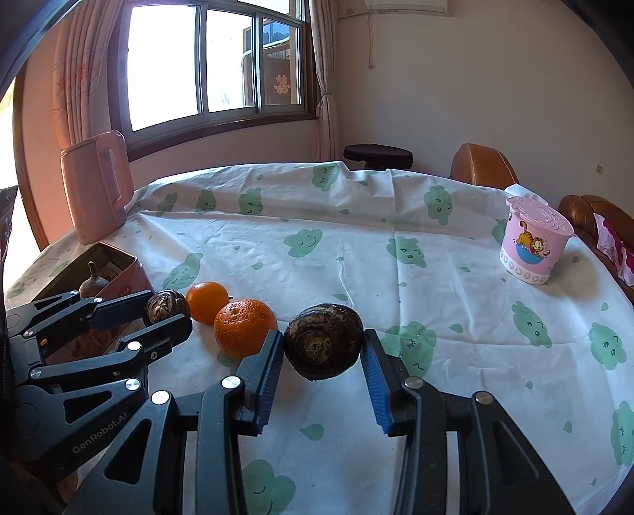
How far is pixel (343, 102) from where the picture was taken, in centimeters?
200.1 cm
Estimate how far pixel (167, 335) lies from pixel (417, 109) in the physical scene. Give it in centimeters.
244.5 cm
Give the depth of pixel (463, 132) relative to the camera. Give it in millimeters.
1643 mm
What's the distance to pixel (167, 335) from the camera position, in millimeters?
117 mm
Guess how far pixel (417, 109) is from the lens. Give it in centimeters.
173.5 cm
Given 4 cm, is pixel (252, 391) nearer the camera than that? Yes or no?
no
